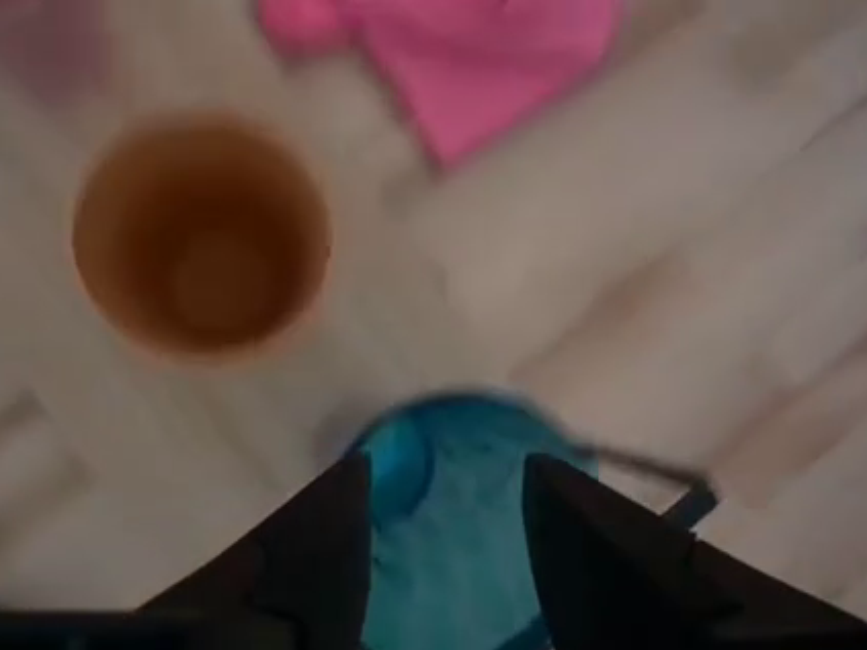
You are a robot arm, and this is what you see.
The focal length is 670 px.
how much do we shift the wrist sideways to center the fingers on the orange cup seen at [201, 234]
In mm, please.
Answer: 105 millimeters to the left.
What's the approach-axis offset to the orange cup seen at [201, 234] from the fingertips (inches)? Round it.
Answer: ~9 inches.
